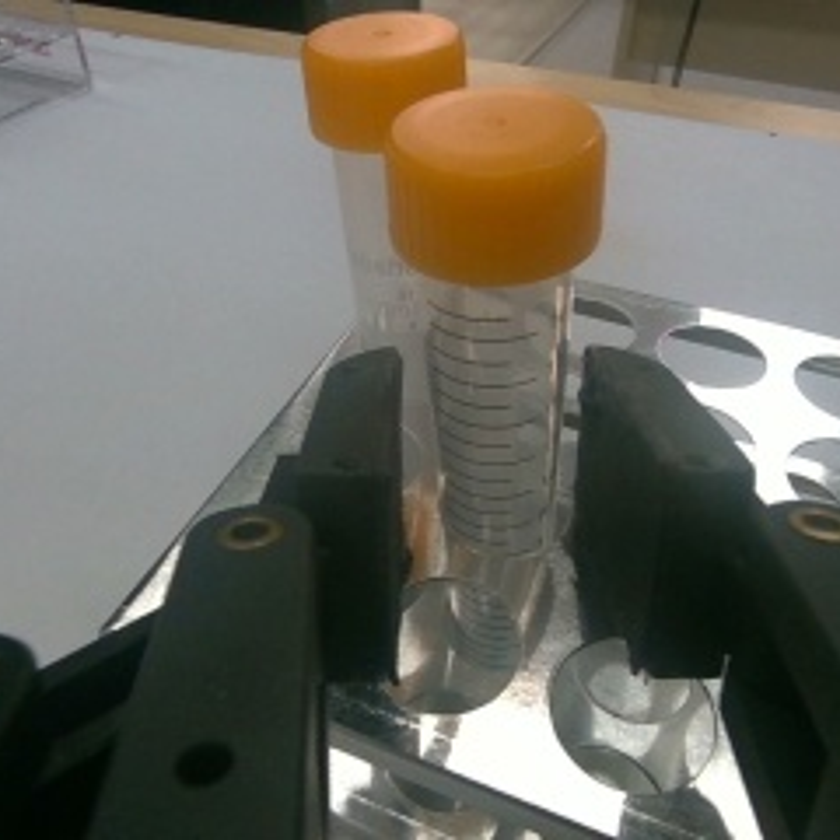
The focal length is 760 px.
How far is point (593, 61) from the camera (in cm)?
244.1
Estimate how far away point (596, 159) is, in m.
0.07
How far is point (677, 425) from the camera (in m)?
0.08
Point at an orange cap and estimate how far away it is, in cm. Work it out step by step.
Position in the image: (383, 57)
Edge pixels: (305, 89), (465, 73)
Size in the image = sqrt((465 - 305)^2 + (89 - 73)^2) = 161 px
Physical size ≈ 2.0 cm
Depth = focal length * physical size / size in the image = 760 * 2.0 / 161 = 9.4 cm
